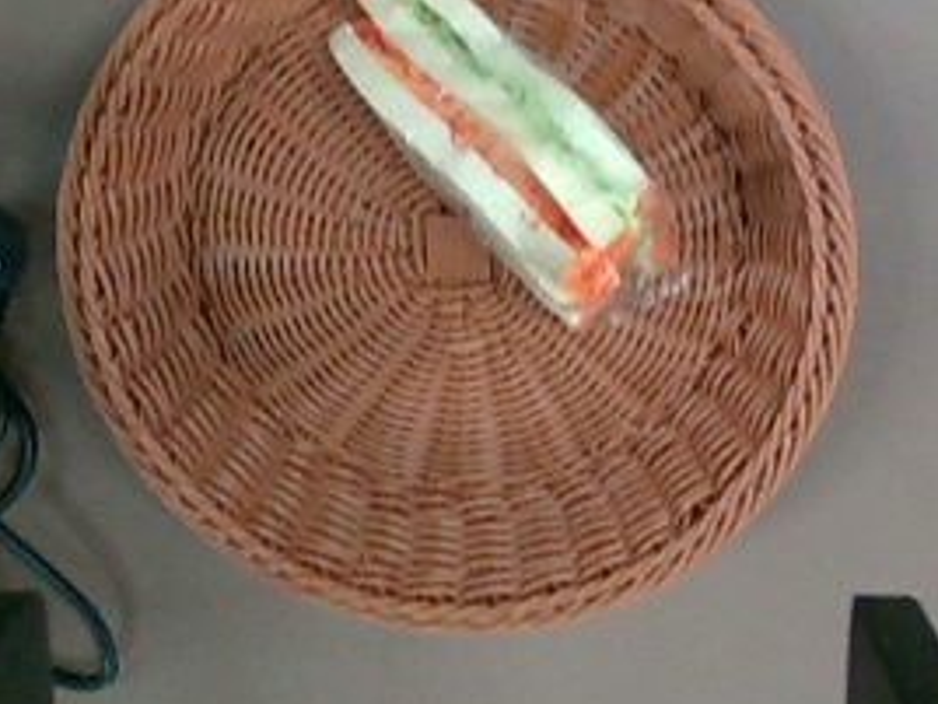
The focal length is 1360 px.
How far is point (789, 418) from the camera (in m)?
0.51
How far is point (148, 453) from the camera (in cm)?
52.6
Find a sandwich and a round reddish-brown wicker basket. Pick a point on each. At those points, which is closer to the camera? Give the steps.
Sandwich: pixel (502, 145), depth ≈ 44.8 cm
Round reddish-brown wicker basket: pixel (169, 369), depth ≈ 53.7 cm
Depths: 44.8 < 53.7
Answer: sandwich
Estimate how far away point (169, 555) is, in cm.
59.5
